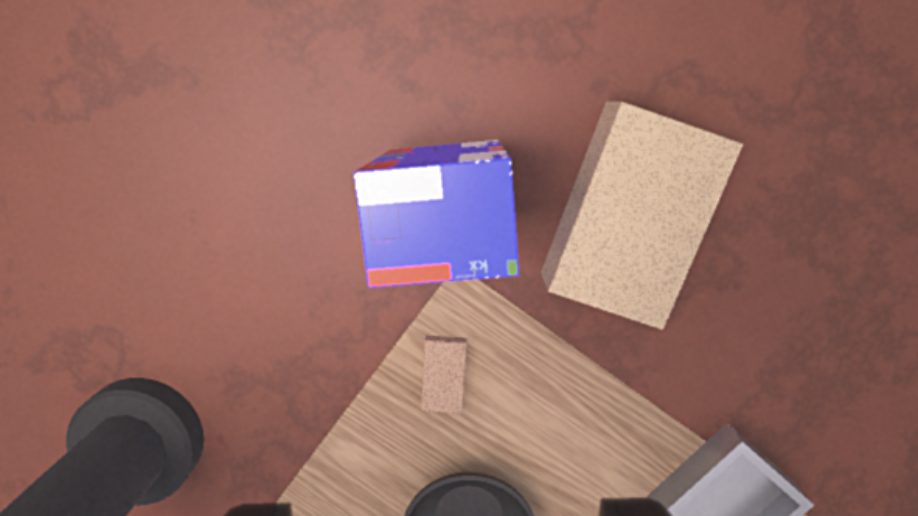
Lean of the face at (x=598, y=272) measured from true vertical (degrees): 90
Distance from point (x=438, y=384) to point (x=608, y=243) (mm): 153
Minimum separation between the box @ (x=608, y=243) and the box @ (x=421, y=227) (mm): 36
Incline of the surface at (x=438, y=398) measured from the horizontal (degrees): 0
